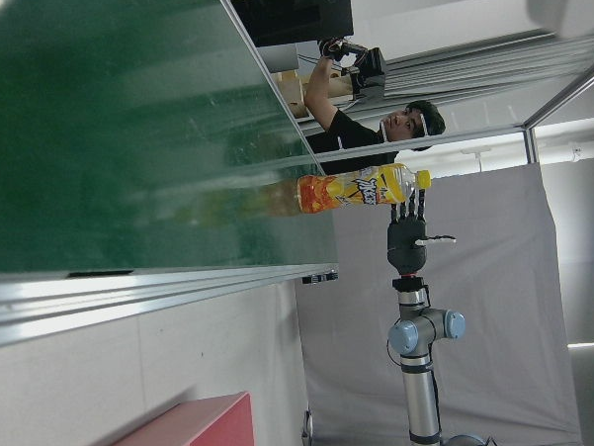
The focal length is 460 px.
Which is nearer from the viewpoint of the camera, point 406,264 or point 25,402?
point 25,402

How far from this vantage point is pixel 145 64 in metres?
0.240

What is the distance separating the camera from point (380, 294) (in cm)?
167.2

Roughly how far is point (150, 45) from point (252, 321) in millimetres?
935

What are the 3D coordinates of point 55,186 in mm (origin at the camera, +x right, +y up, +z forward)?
(-84, 13, 158)

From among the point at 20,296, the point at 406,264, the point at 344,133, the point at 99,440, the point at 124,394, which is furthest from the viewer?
the point at 344,133

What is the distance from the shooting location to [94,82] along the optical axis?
0.189 meters

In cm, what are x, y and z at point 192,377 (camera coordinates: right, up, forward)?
(-17.1, -25.1, 74.0)

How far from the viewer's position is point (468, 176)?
166.2cm

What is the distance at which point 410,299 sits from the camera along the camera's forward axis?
129.5 cm

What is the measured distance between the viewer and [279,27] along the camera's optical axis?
1190 millimetres

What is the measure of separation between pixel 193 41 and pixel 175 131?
94 mm

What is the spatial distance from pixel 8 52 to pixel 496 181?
1.708 m

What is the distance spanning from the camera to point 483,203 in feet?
5.400

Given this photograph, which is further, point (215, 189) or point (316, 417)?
point (316, 417)

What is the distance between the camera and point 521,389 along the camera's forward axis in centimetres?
157.1

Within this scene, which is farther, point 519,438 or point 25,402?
point 519,438

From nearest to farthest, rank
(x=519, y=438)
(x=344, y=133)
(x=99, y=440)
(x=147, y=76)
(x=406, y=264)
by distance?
(x=147, y=76) < (x=99, y=440) < (x=406, y=264) < (x=519, y=438) < (x=344, y=133)

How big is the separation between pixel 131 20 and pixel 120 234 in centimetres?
11.3

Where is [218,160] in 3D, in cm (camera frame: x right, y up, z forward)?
(-6.0, 4.7, 34.8)

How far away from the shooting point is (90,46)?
0.189m

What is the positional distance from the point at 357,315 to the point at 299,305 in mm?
218

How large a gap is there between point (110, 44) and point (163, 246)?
0.099 metres
